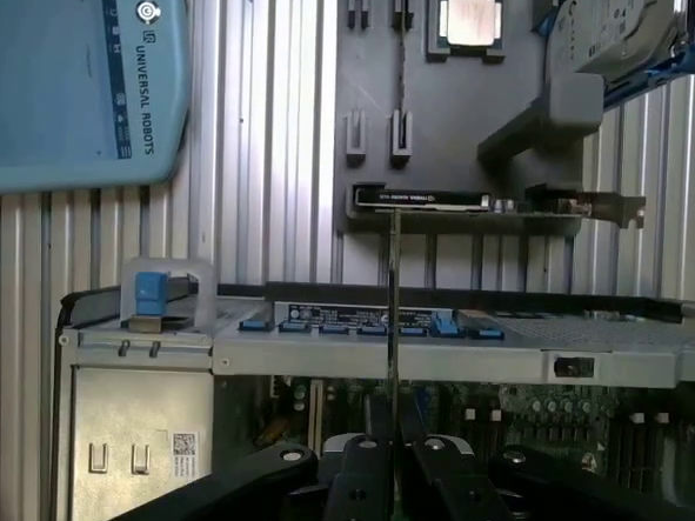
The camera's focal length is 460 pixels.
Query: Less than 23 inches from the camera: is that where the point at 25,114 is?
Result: yes
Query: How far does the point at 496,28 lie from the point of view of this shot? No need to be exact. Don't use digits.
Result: fourteen inches
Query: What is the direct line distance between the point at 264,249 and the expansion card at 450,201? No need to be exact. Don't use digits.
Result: six inches
